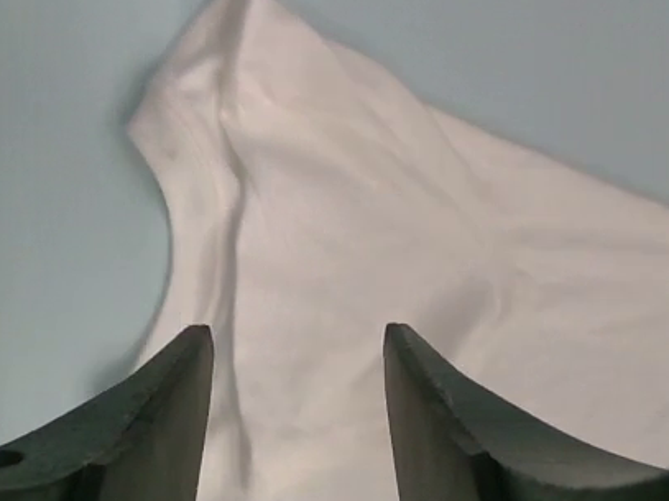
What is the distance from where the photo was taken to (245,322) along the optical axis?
307 millimetres

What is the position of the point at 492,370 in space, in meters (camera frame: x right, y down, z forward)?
(0.093, 0.070, 0.385)

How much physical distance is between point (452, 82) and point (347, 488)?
0.232m

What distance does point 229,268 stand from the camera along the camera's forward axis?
0.308m

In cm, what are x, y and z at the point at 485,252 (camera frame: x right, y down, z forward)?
(8.8, 0.0, 38.4)

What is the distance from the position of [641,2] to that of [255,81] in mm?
305

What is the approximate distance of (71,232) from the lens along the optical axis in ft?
0.896

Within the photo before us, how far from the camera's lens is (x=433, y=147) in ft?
1.194

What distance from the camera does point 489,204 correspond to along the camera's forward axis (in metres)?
0.386

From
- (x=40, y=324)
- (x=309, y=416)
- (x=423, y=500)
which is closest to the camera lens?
(x=423, y=500)

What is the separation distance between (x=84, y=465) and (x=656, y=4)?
0.508m

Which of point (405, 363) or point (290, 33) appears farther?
point (290, 33)

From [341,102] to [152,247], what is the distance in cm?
12.2

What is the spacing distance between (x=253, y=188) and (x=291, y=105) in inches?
1.77

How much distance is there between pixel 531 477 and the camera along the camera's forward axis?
0.063 metres

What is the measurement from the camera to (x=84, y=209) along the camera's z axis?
0.904 ft

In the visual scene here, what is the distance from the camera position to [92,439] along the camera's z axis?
3.17 inches

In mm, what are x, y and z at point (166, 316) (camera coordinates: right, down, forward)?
(-78, 30, 295)

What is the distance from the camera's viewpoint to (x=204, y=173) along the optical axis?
0.299 metres

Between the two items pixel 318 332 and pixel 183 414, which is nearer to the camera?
pixel 183 414

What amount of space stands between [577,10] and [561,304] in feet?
0.624

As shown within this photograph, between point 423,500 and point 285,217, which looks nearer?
point 423,500

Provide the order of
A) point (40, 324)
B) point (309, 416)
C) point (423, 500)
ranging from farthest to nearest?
point (309, 416)
point (40, 324)
point (423, 500)
